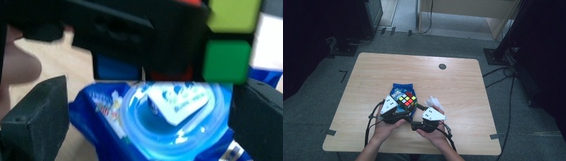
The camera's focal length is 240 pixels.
From the look of it, the cube located at <227, 5> is 6 centimeters from the camera.
The range from the camera to the blue snack packet located at <172, 147> is 19 centimeters.
In terms of distance to the camera, between the spot at pixel <140, 86> and the spot at pixel <232, 70> the larger belongs to the spot at pixel <140, 86>.
The range from the camera to the spot at pixel <111, 120> is 21 centimeters.
The distance between the camera and the spot at pixel <181, 155> comes out to 19 centimeters.
From the lens, the spot at pixel <57, 109> is about 10 centimeters away.
The estimated depth of the spot at pixel <209, 89> from the camera is 23 centimeters.
The distance from the camera to the spot at pixel <258, 19> is 6 centimeters.
